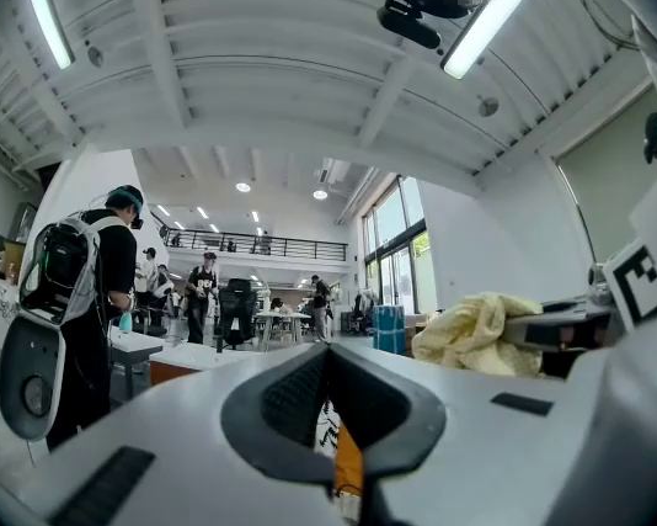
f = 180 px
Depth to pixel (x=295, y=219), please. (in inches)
266.7 in

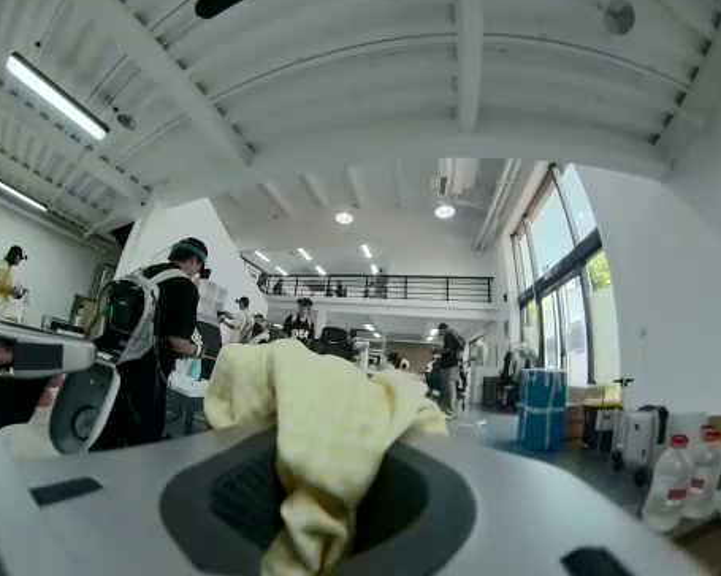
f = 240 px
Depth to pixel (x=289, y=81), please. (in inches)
53.6 in

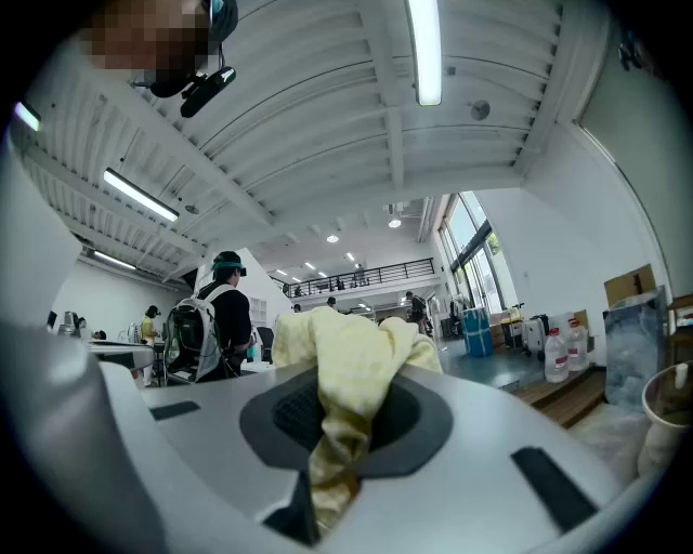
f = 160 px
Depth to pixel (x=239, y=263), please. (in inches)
40.6 in

